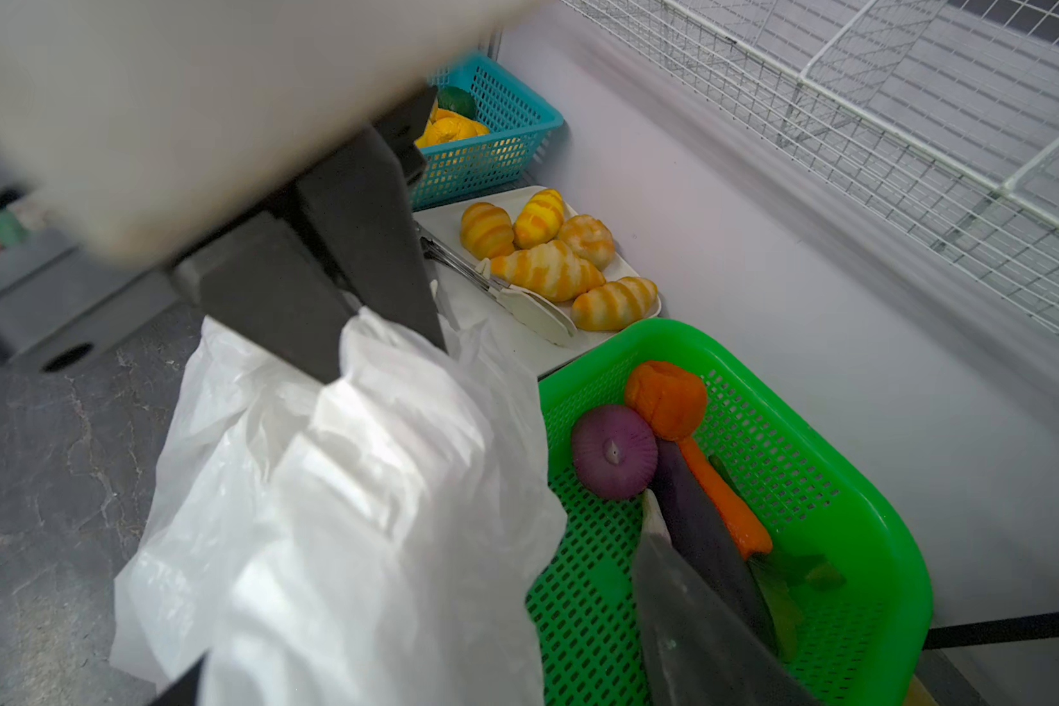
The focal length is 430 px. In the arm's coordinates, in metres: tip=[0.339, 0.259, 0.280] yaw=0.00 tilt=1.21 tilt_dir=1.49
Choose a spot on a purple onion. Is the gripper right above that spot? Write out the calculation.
Purple onion: at (613, 453)
Where the gripper would land: (401, 676)
Error right in the picture ≈ 0.153 m
Error up in the picture ≈ 0.132 m
Picture right, in the arm's axes = (cos(yaw), sin(yaw)) = (cos(0.00), sin(0.00)) = (1.000, 0.000)
Picture up, in the arm's axes = (-sin(yaw), cos(yaw)) = (0.000, 1.000)
Move = error right × picture right + error up × picture up = 0.153 × (1.000, 0.000) + 0.132 × (0.000, 1.000) = (0.153, 0.132) m
Target = tip + move = (0.339, 0.259) + (0.153, 0.132) = (0.492, 0.391) m
Length of the move = √(0.153² + 0.132²) = 0.202 m
Lined up (within 0.02 m)? 0.202 ≥ 0.02, so no
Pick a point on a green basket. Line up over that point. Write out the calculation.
Green basket: at (854, 482)
Where the gripper would land: (401, 676)
Error right in the picture ≈ 0.336 m
Error up in the picture ≈ 0.107 m
Picture right, in the arm's axes = (cos(yaw), sin(yaw)) = (cos(0.00), sin(0.00)) = (1.000, 0.000)
Picture up, in the arm's axes = (-sin(yaw), cos(yaw)) = (0.000, 1.000)
Move = error right × picture right + error up × picture up = 0.336 × (1.000, 0.000) + 0.107 × (0.000, 1.000) = (0.336, 0.107) m
Target = tip + move = (0.339, 0.259) + (0.336, 0.107) = (0.675, 0.366) m
Length of the move = √(0.336² + 0.107²) = 0.353 m
Already lined up (within 0.02 m)? 0.353 ≥ 0.02, so no
